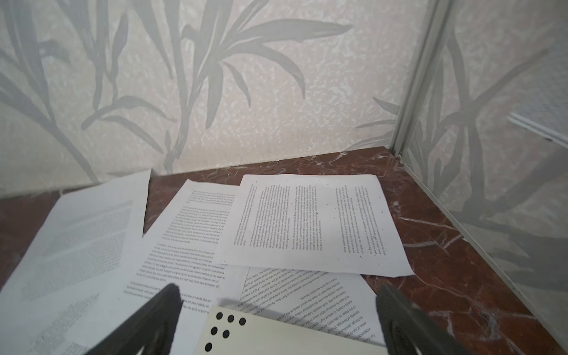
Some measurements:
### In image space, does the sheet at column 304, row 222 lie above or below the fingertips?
above

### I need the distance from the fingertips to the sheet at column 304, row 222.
27.2 centimeters

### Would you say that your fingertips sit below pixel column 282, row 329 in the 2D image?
no

